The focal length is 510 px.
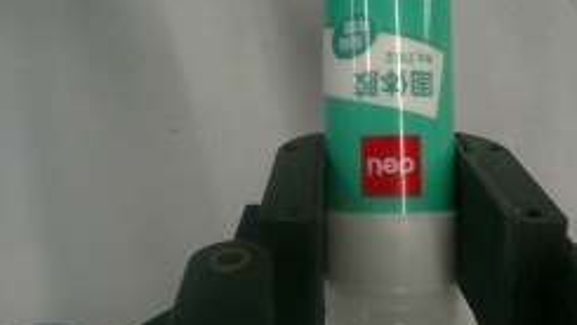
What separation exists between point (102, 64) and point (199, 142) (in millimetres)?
42

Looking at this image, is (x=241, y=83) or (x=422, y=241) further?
(x=241, y=83)

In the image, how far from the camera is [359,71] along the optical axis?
7.6 cm

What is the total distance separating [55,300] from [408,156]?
0.377 feet

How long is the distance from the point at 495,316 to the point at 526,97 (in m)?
0.089

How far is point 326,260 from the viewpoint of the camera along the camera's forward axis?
0.274ft

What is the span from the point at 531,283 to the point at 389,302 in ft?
0.067

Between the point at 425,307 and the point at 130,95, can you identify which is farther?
the point at 130,95

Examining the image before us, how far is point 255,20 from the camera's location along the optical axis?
160 millimetres

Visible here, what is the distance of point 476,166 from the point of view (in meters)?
0.078

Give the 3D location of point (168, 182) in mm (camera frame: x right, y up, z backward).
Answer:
(-34, -6, -150)

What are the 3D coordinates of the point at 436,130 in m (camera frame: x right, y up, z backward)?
(0.023, 0.005, -0.077)

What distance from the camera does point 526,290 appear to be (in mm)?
67

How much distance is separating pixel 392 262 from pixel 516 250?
0.018 metres

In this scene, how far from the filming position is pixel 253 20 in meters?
0.160

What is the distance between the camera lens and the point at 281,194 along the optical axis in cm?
7.6

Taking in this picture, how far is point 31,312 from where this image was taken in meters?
0.147

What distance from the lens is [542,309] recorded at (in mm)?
67

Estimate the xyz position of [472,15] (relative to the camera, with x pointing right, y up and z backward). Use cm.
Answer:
(5.5, 4.4, -14.8)

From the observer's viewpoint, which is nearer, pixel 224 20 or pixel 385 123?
pixel 385 123

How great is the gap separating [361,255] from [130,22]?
0.123 metres
